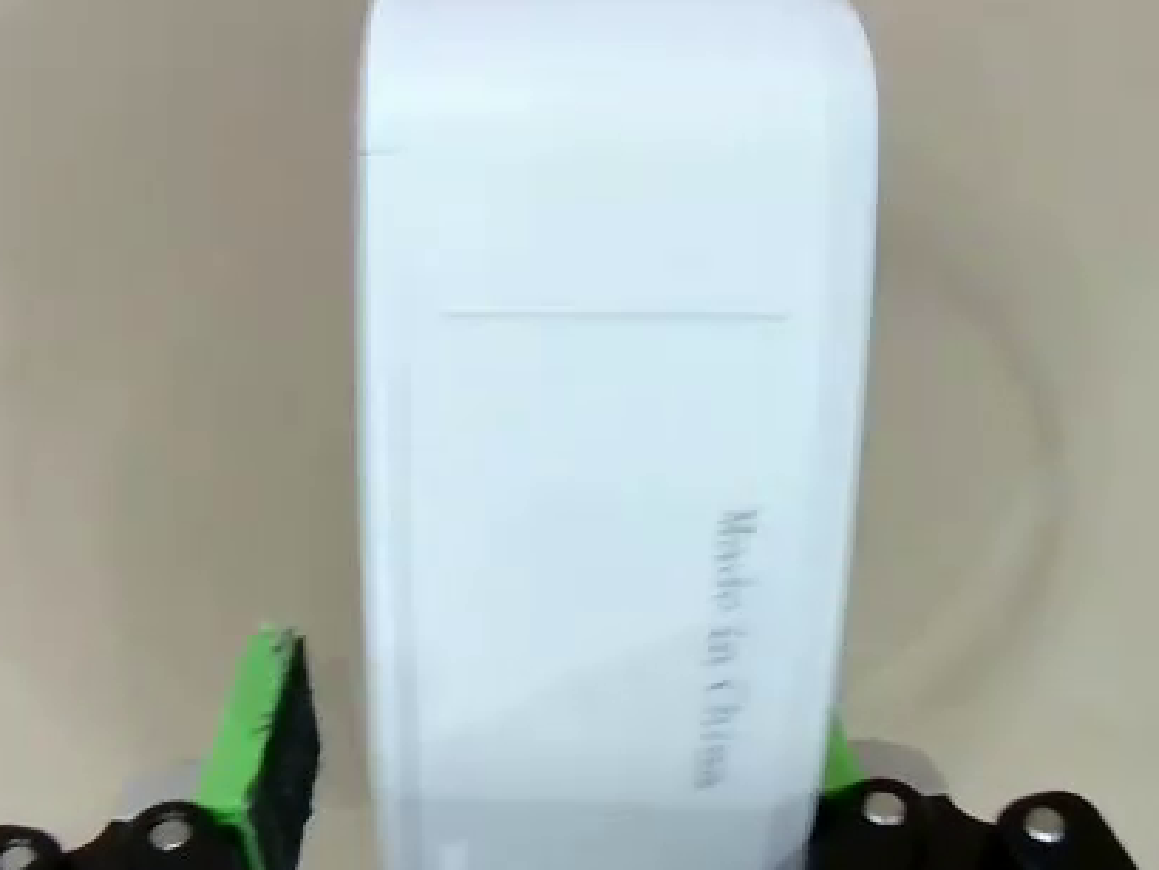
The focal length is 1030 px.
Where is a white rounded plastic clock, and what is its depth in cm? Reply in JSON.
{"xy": [613, 412], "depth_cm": 9.2}
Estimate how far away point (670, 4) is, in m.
0.088
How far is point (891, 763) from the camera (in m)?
0.115
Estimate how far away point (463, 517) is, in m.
0.095
